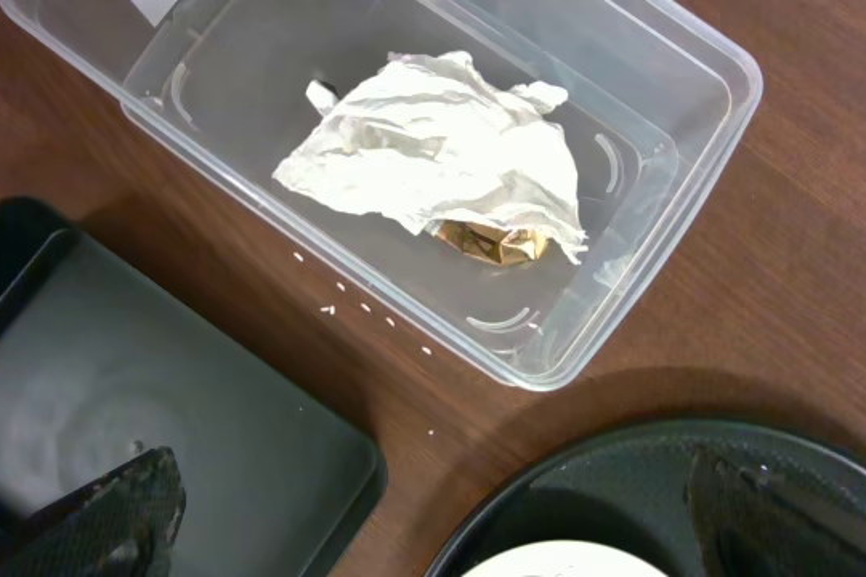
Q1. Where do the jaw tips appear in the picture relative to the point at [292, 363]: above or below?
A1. below

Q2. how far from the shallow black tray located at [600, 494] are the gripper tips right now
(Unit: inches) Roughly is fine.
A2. 10in

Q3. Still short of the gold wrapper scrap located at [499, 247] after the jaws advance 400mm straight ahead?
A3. nope

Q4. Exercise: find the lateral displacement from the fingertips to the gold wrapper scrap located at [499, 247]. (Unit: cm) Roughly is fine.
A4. 3cm to the right

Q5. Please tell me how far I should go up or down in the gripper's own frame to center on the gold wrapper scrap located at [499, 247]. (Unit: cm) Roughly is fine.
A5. 4cm down

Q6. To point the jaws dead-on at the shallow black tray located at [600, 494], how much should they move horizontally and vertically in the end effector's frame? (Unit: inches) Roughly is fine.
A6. 4in to the right and 7in down

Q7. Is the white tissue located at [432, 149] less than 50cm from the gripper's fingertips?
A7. yep

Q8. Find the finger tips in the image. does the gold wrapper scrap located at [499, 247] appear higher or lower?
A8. higher

